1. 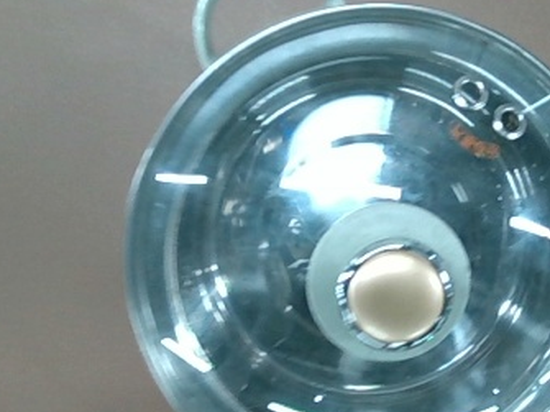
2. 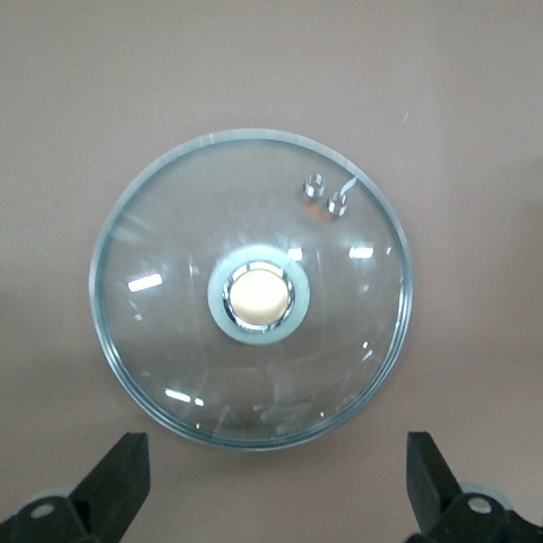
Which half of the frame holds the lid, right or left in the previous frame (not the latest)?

Right.

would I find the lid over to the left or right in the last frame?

Left.

